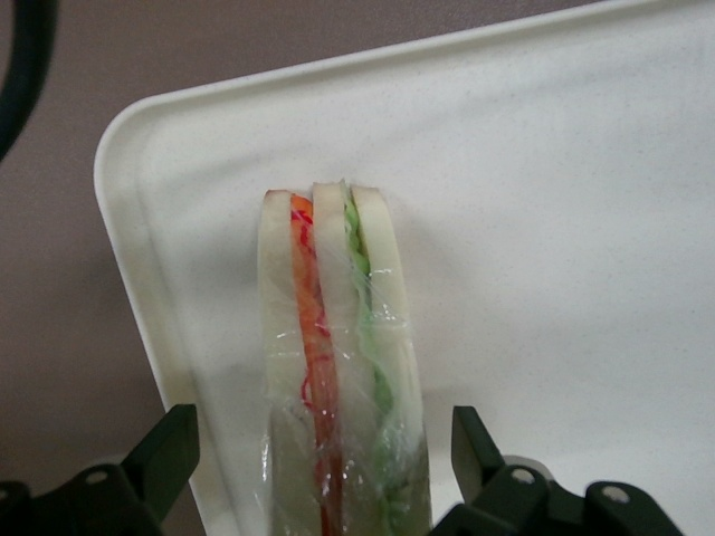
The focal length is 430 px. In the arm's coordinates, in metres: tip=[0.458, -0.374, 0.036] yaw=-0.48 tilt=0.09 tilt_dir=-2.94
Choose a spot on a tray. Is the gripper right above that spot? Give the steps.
Tray: at (537, 151)
Where the gripper would land: (328, 412)
Offset right in the picture ≈ 0.080 m
Offset up in the picture ≈ 0.096 m
Picture right, in the arm's axes = (cos(yaw), sin(yaw)) = (cos(-0.48), sin(-0.48)) = (0.887, -0.462)
Picture up, in the arm's axes = (-sin(yaw), cos(yaw)) = (0.462, 0.887)
Move = offset right × picture right + offset up × picture up = 0.080 × (0.887, -0.462) + 0.096 × (0.462, 0.887) = (0.115, 0.048) m
New position = tip + move = (0.458, -0.374) + (0.115, 0.048) = (0.573, -0.326) m
Length of the move = √(0.115² + 0.048²) = 0.125 m
Lined up (within 0.02 m)? 0.125 ≥ 0.02, so no
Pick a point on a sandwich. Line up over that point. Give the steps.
Sandwich: at (346, 429)
Where the gripper would land: (328, 412)
Offset right in the picture ≈ 0.012 m
Offset up in the picture ≈ 0.019 m, ignoring height (the point only appears below the landing spot because of the viewpoint)
Picture right, in the arm's axes = (cos(yaw), sin(yaw)) = (cos(-0.48), sin(-0.48)) = (0.887, -0.462)
Picture up, in the arm's axes = (-sin(yaw), cos(yaw)) = (0.462, 0.887)
Move = offset right × picture right + offset up × picture up = 0.012 × (0.887, -0.462) + 0.019 × (0.462, 0.887) = (0.019, 0.011) m
New position = tip + move = (0.458, -0.374) + (0.019, 0.011) = (0.477, -0.363) m
Length of the move = √(0.019² + 0.011²) = 0.022 m
Lined up before moving (within 0.02 m)? 0.022 ≥ 0.02, so no
